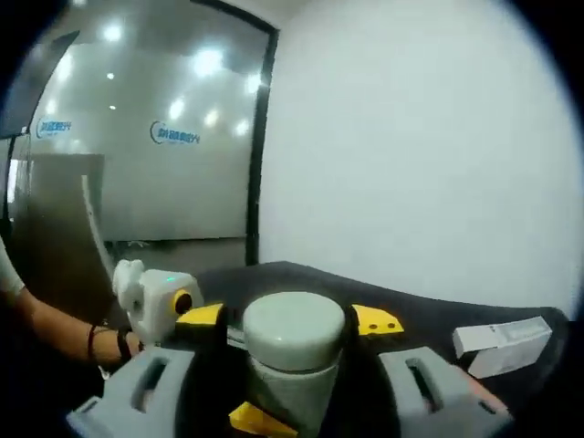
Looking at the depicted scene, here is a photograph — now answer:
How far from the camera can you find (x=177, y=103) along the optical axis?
0.646 m

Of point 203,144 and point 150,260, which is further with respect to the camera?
point 203,144

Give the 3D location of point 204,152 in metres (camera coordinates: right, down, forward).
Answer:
(-0.402, -0.305, 0.792)

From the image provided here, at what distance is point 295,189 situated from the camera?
0.822 meters

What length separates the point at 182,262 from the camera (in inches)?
30.11

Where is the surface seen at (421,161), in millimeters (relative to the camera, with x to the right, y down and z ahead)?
(390, -173, 463)

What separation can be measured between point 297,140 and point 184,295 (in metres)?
0.796

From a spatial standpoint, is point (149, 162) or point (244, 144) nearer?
point (149, 162)

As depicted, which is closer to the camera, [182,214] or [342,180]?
[342,180]

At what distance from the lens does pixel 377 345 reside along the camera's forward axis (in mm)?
64

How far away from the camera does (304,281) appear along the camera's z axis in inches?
23.67

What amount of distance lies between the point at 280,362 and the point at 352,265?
1.978ft

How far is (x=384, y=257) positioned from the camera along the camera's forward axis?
551mm

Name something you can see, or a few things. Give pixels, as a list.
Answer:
- box (502, 345)

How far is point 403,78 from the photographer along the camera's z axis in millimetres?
459

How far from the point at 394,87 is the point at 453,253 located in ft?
1.907

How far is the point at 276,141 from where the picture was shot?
902 millimetres

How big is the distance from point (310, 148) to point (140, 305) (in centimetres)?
77.1
